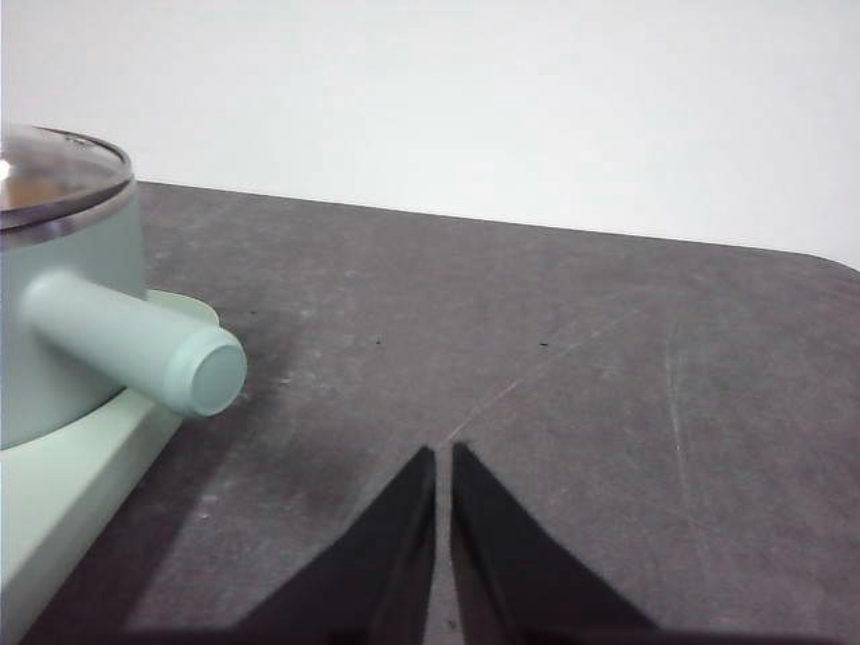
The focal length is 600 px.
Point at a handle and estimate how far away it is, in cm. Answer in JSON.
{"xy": [171, 356], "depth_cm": 19.2}
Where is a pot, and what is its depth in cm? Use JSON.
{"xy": [85, 336], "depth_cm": 21.2}
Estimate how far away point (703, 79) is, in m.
0.645
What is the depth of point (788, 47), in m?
0.624
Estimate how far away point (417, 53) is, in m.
0.651
